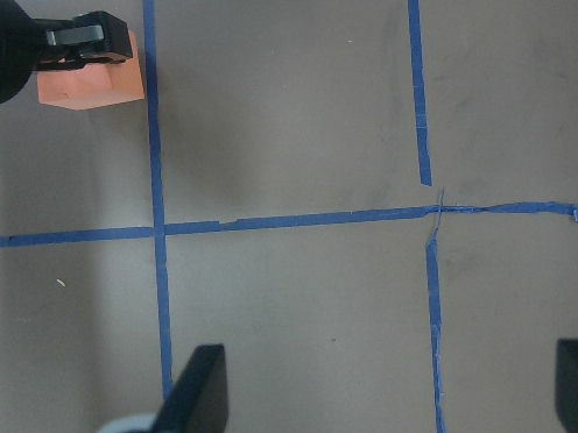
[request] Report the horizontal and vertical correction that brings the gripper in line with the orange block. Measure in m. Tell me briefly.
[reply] I'd say 0.212 metres to the left and 0.089 metres up.
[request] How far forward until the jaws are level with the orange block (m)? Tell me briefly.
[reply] That'd be 0.276 metres.
